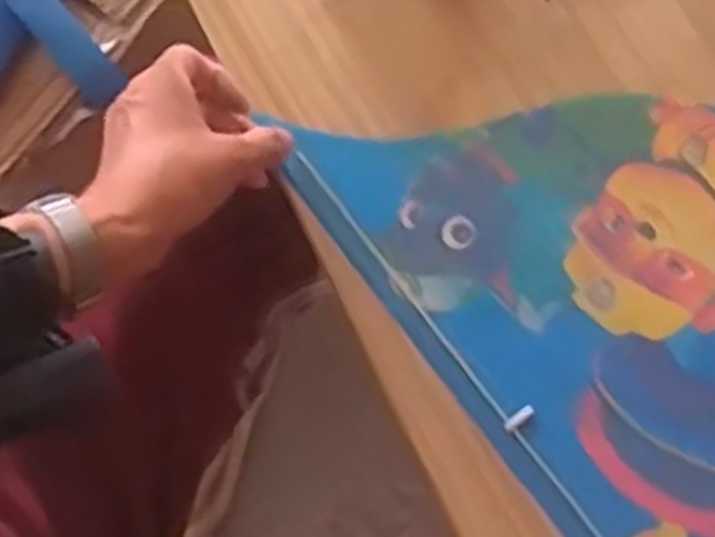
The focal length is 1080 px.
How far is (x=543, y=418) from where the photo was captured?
59.2 centimetres

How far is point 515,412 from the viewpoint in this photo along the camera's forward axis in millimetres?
593

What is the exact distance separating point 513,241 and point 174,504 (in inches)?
9.88

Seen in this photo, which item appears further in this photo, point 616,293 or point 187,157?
point 616,293

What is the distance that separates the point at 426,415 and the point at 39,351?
0.22 metres

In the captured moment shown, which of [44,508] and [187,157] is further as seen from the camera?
[44,508]

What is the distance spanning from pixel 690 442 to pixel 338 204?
23.2 centimetres

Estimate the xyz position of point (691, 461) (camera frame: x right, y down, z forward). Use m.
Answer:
(0.180, 0.103, 0.591)

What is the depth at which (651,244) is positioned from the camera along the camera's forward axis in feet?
2.00

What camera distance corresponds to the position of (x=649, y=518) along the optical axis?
1.920ft

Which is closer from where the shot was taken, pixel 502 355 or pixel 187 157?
pixel 187 157

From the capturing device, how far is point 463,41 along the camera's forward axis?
2.091ft

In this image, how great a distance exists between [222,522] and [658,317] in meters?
0.64

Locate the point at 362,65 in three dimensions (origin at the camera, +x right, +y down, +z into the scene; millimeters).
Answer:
(3, -123, 640)

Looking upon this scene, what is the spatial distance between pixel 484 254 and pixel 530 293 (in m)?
0.03

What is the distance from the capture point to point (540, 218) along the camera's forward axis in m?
0.61

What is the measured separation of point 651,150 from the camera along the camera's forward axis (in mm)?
618

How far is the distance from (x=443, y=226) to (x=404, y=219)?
2.3 cm

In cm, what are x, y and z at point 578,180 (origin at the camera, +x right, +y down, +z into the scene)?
(12.7, -5.1, 61.7)

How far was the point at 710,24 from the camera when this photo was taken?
637 millimetres

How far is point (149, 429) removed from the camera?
64.7 centimetres
